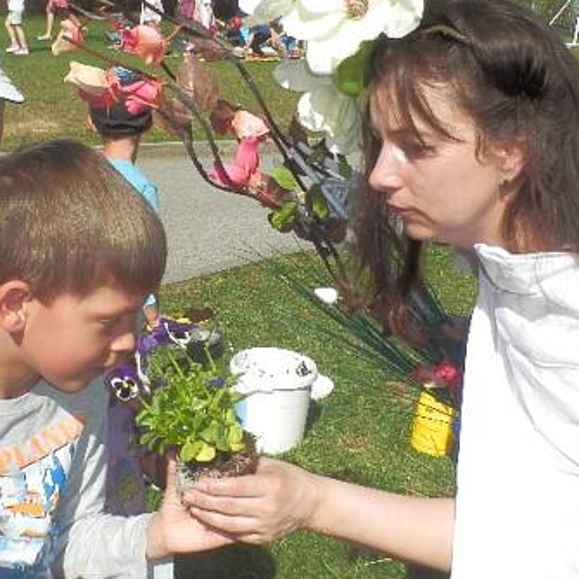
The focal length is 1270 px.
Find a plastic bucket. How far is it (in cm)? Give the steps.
Position in the image: (275, 394)
Opposite edges: (272, 348), (279, 451)
Apparent size = √((279 − 272)² + (451 − 348)²) = 103 px
Actual size ≈ 22.6 cm
Depth = focal length × actual size / apparent size = 1270 × 22.6 / 103 = 278.7 cm
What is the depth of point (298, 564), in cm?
238.1
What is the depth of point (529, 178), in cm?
136.3
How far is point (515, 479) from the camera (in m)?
1.382
